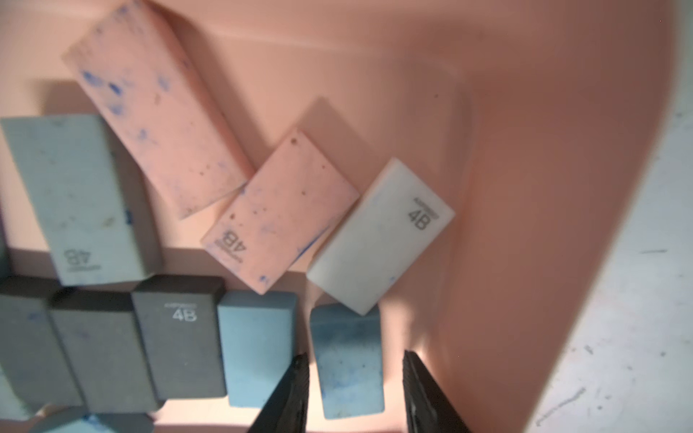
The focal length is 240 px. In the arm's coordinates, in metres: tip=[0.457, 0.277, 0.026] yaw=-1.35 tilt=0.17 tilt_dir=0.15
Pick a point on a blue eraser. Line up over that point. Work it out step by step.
Blue eraser: pixel (347, 367)
Where the gripper would land: (350, 362)
Gap right in the image: about -0.001 m
Gap up in the image: about 0.001 m
Image right, in the arm's axes = (cos(yaw), sin(yaw)) = (cos(-1.35), sin(-1.35)) = (0.219, -0.976)
Image up, in the arm's axes = (-sin(yaw), cos(yaw)) = (0.976, 0.219)
Move = gap right * image right + gap up * image up = -0.001 * (0.219, -0.976) + 0.001 * (0.976, 0.219) = (0.001, 0.001) m
New position = tip + move = (0.457, 0.277) + (0.001, 0.001) = (0.458, 0.278) m
Length of the move = sqrt(0.001^2 + 0.001^2) = 0.001 m
Lined up before moving (within 0.02 m)? 0.001 < 0.02, so yes
